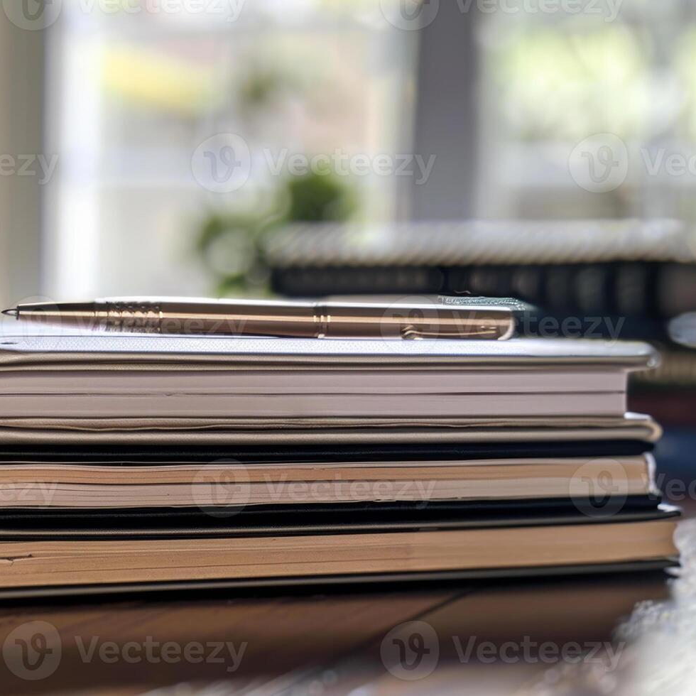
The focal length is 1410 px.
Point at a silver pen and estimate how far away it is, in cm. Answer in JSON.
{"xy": [275, 318], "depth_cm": 27.6}
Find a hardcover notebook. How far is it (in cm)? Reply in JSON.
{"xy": [208, 548], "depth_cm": 26.5}
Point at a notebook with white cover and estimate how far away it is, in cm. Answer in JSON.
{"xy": [235, 385], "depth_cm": 26.7}
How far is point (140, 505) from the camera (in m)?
0.262
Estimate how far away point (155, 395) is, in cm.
26.3
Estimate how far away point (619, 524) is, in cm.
29.0
